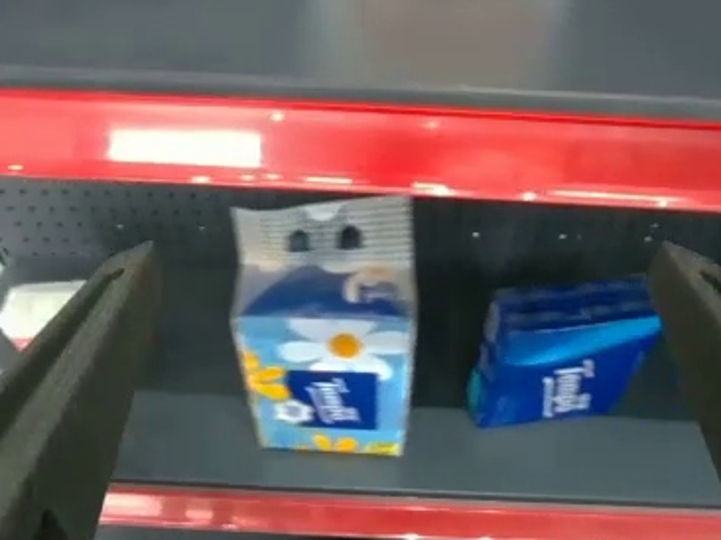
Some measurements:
So the gripper opens to 8cm. Is the blue pack narrow enough for it?
nope

Which way along the image's horizontal axis does the blue pack need to go to meet the daisy-print tissue box at <327, 337>? Reply with left or right.
left

